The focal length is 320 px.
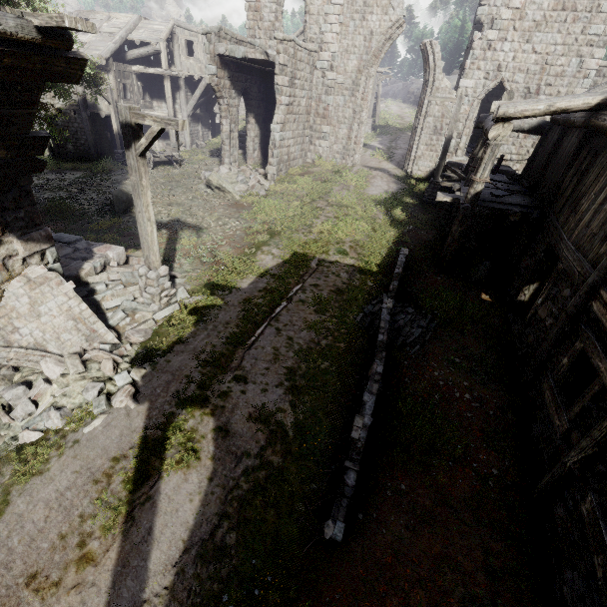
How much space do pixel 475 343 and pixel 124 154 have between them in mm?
24168

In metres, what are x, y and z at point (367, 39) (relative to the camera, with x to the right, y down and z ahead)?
(3.67, -15.02, 17.90)

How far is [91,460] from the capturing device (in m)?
5.30

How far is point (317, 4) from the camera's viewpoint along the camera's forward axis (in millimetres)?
17571

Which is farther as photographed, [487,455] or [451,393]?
[451,393]

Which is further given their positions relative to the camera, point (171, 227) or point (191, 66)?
point (191, 66)

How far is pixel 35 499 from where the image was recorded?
4.78 m

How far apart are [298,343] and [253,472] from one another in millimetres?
3172

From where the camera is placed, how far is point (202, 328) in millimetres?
8036

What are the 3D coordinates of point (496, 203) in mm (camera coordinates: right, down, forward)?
(6230, -3240, 10224)

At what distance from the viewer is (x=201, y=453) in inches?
218

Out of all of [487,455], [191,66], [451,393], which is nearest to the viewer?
[487,455]

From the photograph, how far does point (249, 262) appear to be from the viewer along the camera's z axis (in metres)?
10.9

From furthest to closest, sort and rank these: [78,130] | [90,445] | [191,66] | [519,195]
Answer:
[191,66], [78,130], [519,195], [90,445]

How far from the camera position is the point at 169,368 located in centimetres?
695

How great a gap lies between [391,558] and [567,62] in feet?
74.2

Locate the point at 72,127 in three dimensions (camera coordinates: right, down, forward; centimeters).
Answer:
(-1609, -1229, 2211)

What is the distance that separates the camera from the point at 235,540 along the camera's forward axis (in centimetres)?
459

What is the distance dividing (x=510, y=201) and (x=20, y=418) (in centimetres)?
1370

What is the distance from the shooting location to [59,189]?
1622 cm

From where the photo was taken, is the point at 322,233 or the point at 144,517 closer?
the point at 144,517

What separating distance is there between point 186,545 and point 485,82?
2296 cm

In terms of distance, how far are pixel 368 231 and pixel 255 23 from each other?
53.4 ft
